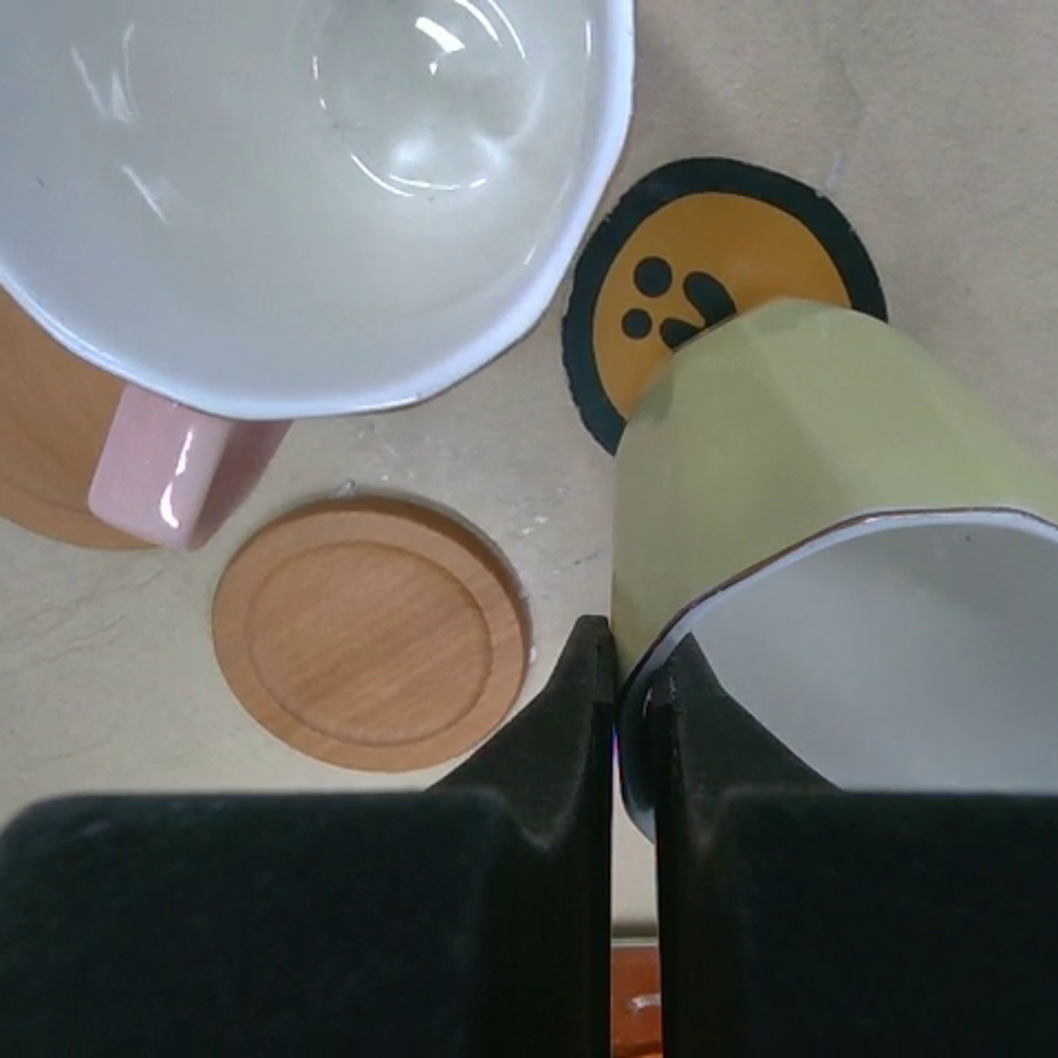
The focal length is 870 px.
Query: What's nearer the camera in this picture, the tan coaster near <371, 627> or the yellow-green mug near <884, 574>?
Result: the yellow-green mug
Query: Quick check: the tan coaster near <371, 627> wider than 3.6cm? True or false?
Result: true
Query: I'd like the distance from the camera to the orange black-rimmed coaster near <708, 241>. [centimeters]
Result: about 21.1cm
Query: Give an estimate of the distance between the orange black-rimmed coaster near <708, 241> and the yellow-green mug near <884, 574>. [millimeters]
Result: about 96mm
